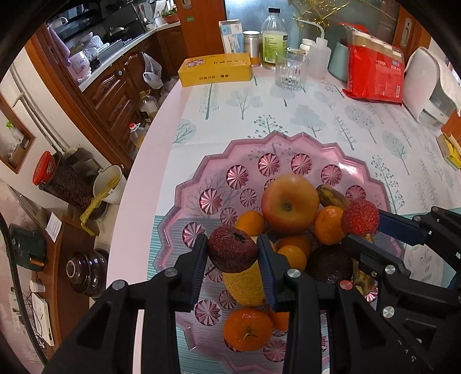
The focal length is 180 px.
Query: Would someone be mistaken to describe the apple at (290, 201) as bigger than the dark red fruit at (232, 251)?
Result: No.
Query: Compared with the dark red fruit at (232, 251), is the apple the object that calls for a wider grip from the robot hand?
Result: Yes.
